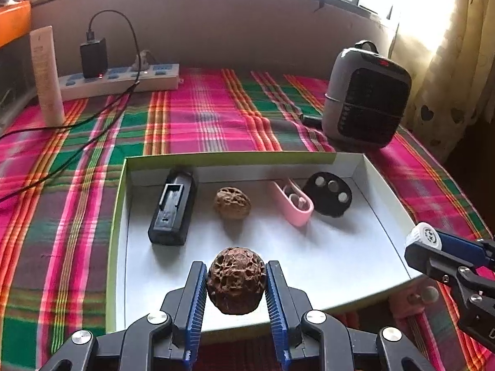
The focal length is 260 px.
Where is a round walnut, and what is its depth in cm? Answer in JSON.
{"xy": [235, 285], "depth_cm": 10.3}
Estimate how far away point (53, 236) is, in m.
0.176
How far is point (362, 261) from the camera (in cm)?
19.7
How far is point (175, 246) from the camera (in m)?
0.187
